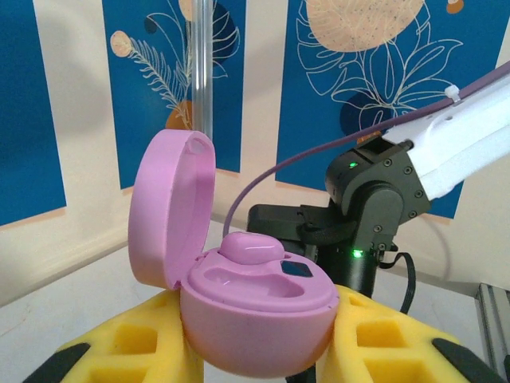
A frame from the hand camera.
Coming at the lid @ (154, 229) from the same side as the pink earbud @ (241, 247): is that the left or right in the camera image?
A: left
B: right
Answer: B: right
When the lid @ (154, 229) is spotted after the pink earbud @ (241, 247) during a straight side-to-side glance across the photo, toward which side, left or right, is the glance moving?
A: left
B: right
Answer: A: left
